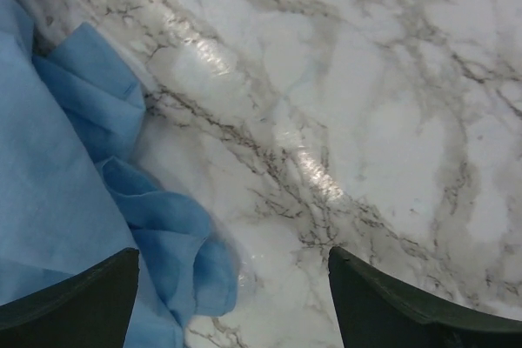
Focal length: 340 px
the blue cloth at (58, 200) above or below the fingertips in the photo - above
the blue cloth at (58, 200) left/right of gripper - left
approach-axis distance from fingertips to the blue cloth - 3.7 centimetres
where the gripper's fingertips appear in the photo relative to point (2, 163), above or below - below
